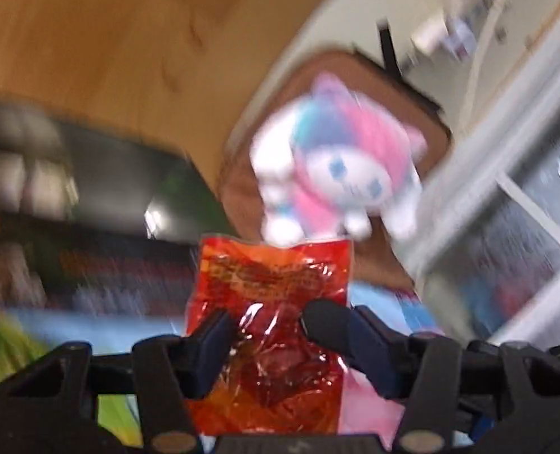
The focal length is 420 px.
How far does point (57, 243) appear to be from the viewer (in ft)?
0.659

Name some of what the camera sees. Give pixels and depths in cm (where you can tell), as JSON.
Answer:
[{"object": "pink plush", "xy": [344, 176], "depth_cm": 43.0}, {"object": "black printed box", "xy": [50, 227], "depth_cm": 19.3}, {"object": "red translucent snack packet", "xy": [271, 277]}]

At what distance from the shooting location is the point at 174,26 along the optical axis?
1.214 ft

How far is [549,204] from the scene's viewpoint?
599mm

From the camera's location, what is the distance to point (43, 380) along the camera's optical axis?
0.079 metres

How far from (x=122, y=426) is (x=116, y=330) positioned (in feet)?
0.237

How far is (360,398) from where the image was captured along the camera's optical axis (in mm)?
350

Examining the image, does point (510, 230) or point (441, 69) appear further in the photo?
point (510, 230)

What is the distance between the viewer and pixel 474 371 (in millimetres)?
88

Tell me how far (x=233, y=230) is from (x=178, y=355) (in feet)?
0.609

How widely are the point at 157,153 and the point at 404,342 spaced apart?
274 mm

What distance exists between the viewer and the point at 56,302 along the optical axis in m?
0.224

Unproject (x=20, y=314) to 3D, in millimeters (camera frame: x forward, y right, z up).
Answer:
(214, -157, -53)

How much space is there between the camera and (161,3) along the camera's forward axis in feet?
1.138

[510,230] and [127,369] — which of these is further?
[510,230]

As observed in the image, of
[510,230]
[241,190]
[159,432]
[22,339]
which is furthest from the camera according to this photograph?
[510,230]

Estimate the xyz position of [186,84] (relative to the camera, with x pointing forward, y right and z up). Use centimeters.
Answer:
(42.3, -10.1, 15.2)

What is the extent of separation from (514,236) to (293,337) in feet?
2.052
